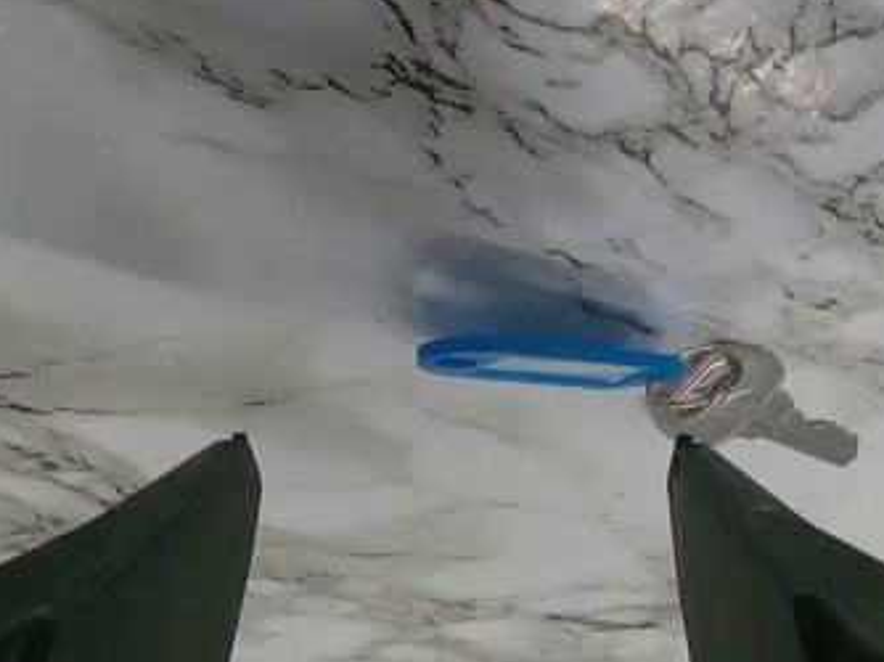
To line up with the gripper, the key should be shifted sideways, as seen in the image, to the left.
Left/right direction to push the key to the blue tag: left.
